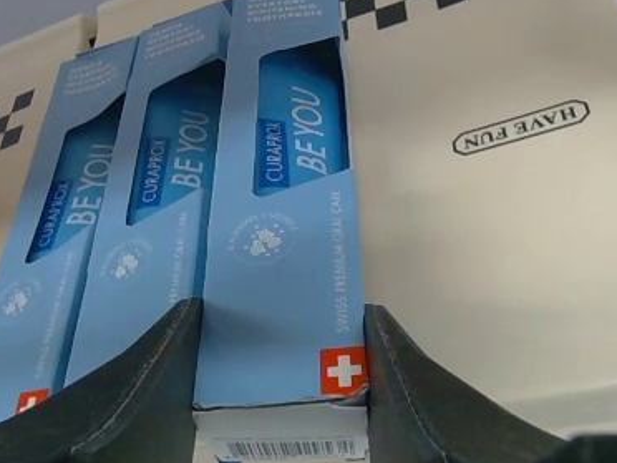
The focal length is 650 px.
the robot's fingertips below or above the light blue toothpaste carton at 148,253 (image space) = below
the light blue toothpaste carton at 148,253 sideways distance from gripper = 4cm to the left
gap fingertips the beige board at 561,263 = 7cm
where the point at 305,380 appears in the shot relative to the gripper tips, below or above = below
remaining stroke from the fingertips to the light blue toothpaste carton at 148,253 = 3cm
